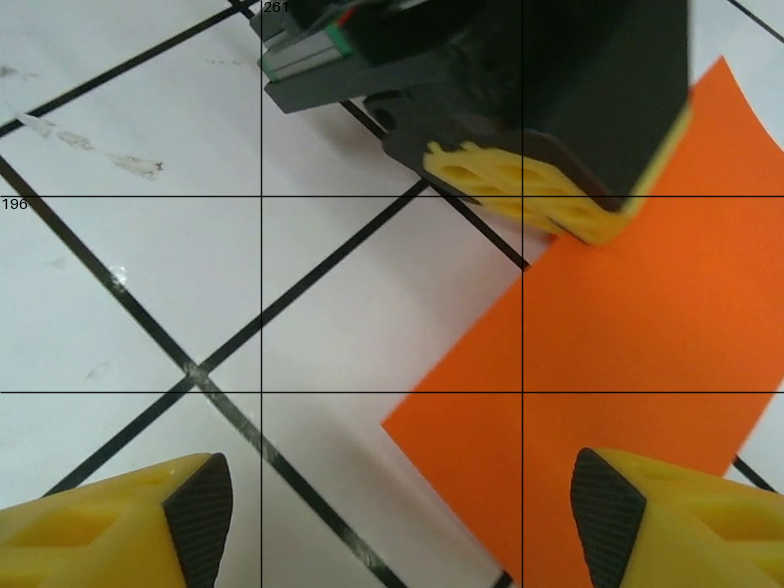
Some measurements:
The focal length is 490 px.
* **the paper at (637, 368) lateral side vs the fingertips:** right
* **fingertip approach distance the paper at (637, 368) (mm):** 61
